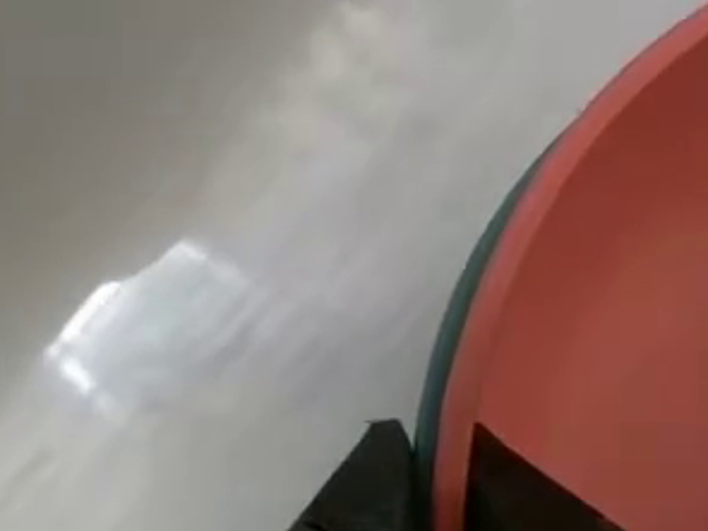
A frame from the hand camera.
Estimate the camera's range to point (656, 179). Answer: Somewhere near 12.4 centimetres.
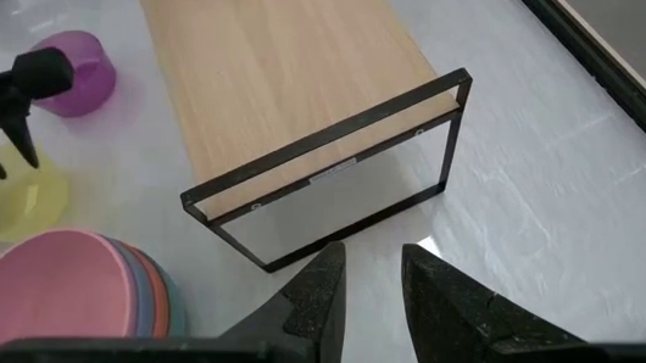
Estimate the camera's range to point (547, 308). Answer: Somewhere near 34.5 centimetres.
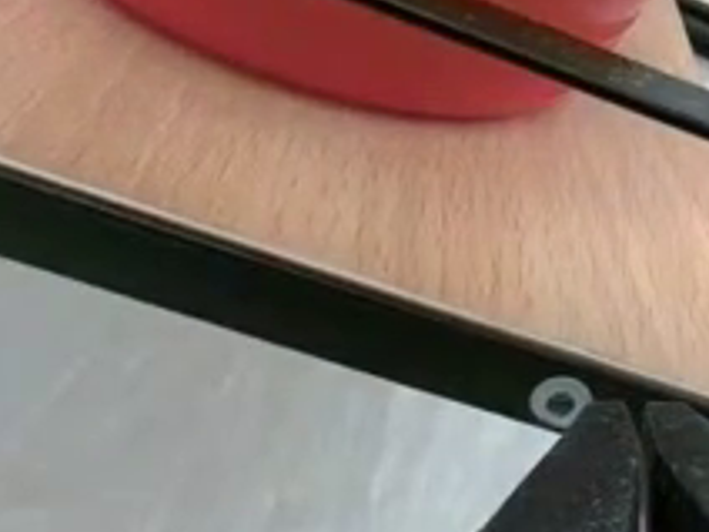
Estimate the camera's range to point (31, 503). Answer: Somewhere near 28.3 centimetres.
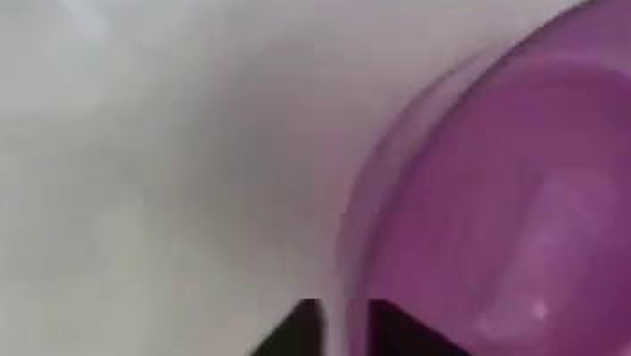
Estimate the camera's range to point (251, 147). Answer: Somewhere near 13.1 centimetres.
